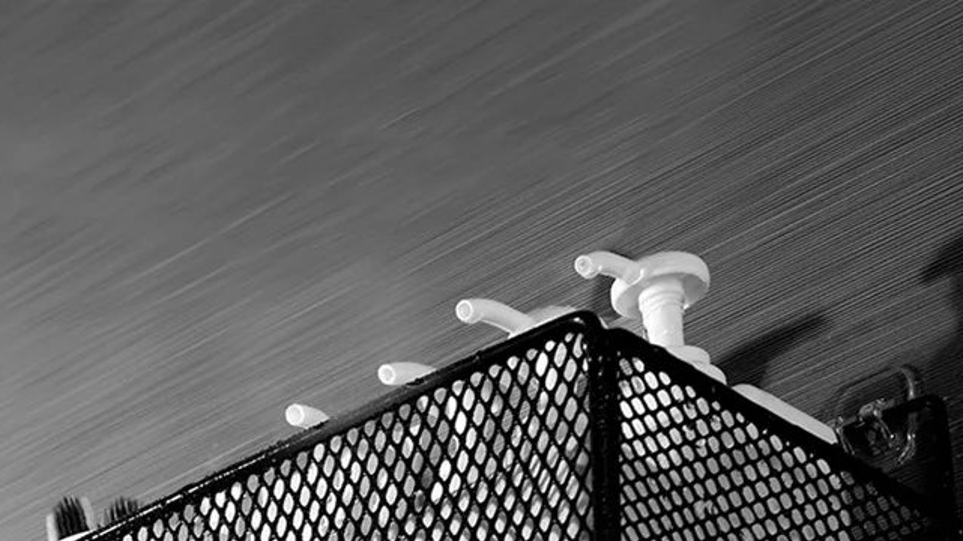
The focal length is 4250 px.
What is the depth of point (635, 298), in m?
1.427
